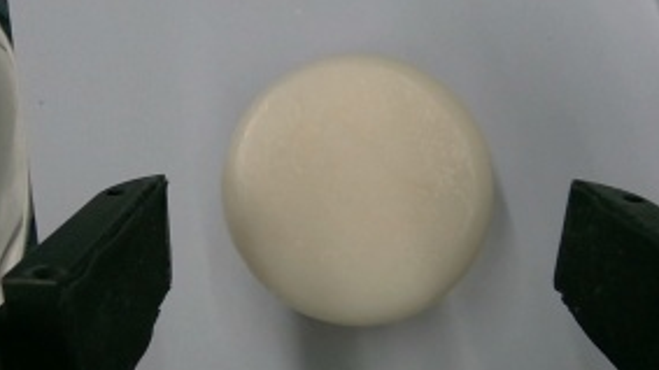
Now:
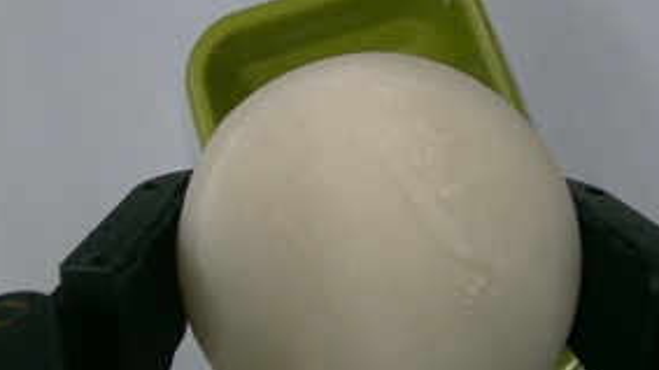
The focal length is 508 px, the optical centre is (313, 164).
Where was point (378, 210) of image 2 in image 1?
out of view
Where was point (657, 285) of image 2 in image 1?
on the gripper
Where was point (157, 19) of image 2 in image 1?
out of view
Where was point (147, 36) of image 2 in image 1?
out of view
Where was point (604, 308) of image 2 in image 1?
on the gripper
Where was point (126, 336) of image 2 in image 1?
on the gripper
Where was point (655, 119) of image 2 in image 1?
out of view
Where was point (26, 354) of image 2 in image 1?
on the gripper
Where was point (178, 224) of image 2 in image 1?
on the gripper
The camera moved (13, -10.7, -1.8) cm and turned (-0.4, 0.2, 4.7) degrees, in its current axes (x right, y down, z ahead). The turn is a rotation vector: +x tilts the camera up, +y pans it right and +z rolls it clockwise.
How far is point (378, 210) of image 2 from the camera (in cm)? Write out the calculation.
Same point in image 1: out of view, so can't triangulate
Depth: about 7.2 cm
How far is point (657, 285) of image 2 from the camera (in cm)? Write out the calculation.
Same point in image 1: it moves with the camera, so can't triangulate
Depth: about 6.5 cm
